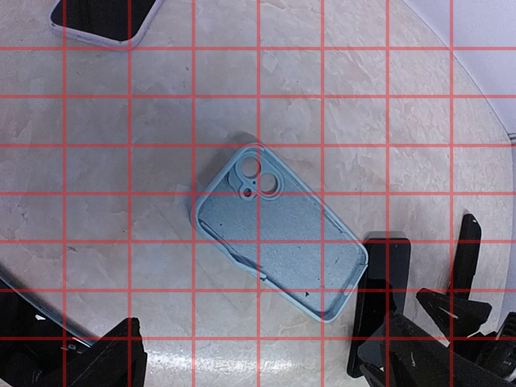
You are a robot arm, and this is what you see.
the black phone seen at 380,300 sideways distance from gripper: 5 inches to the right
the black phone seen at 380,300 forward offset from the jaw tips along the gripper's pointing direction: 5 inches
